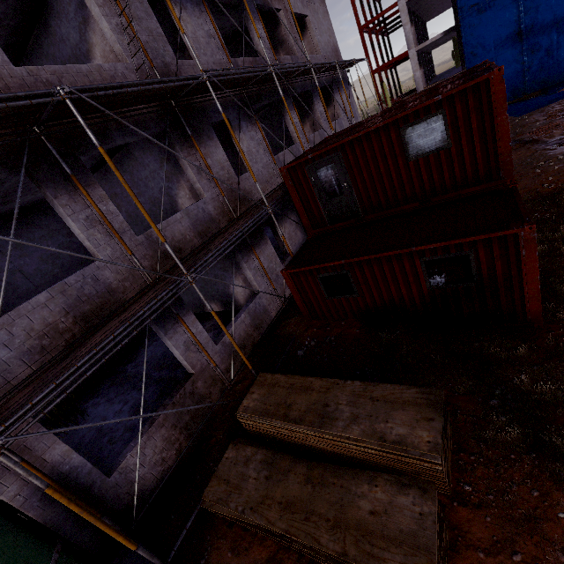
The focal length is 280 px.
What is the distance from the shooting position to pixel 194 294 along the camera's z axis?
14.0 metres

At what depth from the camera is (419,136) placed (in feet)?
24.3

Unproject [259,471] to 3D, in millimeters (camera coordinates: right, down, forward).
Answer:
(-455, 3831, 5715)

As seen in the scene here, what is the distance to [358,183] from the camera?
880 cm

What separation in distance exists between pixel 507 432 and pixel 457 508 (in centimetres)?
163

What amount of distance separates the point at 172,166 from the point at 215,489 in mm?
9560

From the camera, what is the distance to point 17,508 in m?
5.06

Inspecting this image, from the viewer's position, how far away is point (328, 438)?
5.33 m

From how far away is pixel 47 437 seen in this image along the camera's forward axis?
5.50 meters

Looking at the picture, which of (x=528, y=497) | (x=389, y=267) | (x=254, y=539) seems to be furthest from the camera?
(x=389, y=267)

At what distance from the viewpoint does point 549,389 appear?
5.26 meters

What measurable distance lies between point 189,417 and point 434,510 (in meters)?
6.23

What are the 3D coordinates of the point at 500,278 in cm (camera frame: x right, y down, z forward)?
(478, -9, 618)

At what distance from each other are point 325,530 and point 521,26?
35.9 meters

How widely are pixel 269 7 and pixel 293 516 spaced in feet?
66.9

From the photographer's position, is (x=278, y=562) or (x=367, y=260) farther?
(x=367, y=260)

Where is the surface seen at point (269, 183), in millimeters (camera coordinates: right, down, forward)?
(-561, -4317, 12391)

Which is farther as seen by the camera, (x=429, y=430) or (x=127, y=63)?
(x=127, y=63)

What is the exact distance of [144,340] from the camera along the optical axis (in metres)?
15.0

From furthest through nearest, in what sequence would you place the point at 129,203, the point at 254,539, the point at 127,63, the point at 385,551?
the point at 129,203 > the point at 127,63 > the point at 254,539 > the point at 385,551

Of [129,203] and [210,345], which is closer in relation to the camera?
[210,345]

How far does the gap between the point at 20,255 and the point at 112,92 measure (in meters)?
9.87

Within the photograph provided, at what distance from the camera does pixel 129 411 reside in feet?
32.6
